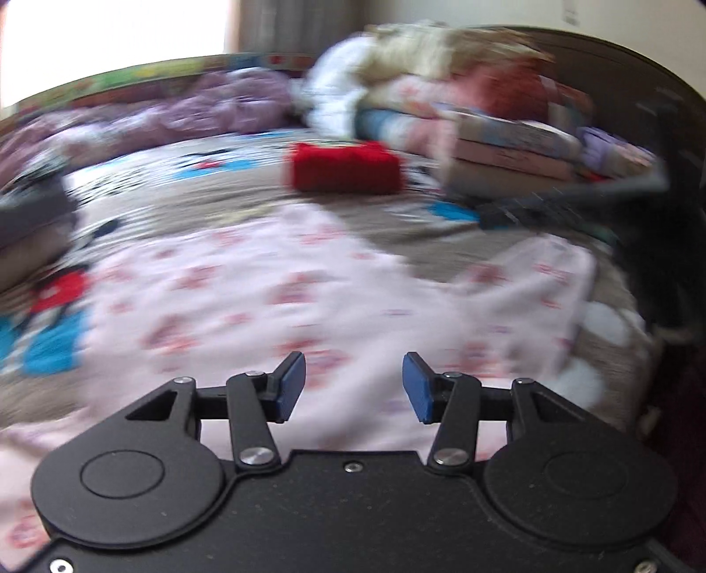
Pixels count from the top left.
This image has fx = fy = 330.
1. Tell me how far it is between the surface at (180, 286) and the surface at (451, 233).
29.7 centimeters.
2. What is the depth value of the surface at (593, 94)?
74.6 centimeters.
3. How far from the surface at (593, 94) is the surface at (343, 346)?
118.5 centimeters.
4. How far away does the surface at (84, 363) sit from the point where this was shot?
16.8 centimeters.
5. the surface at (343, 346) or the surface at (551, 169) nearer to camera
The surface at (343, 346).
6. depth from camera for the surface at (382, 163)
48.0 centimeters.
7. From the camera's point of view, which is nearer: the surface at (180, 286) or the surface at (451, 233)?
The surface at (180, 286).
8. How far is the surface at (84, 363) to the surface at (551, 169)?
60.5 centimeters.
